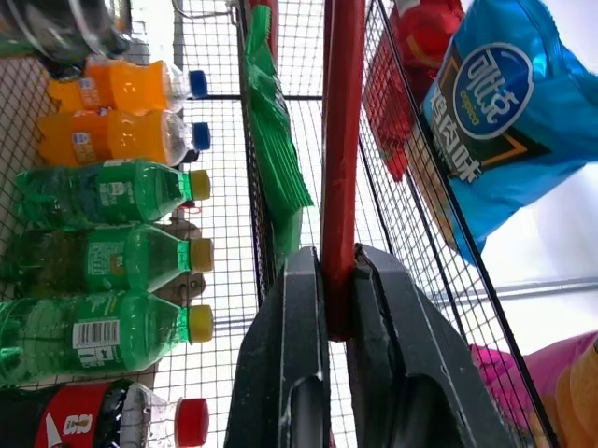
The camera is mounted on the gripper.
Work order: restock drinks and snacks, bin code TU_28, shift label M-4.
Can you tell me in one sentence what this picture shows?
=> A dark gripper holds a long red object above wire mesh compartments, with bottled drinks on the left and bright snack bags on the right.
The blue snack bag at (491, 122) vs the point at (132, 198): is the first one farther from the camera? Answer yes or no.
=> no
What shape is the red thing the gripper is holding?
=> It is long, narrow and straight, like a strip or stick.
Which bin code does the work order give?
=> TU_28
Tell me the distance from the viewpoint to the point at (113, 420). Round it.
=> approximately 23 centimetres
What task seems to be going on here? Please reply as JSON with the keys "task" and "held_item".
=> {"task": "picking up or placing an item among drinks and snacks in wire mesh compartments", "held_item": "long narrow red object"}
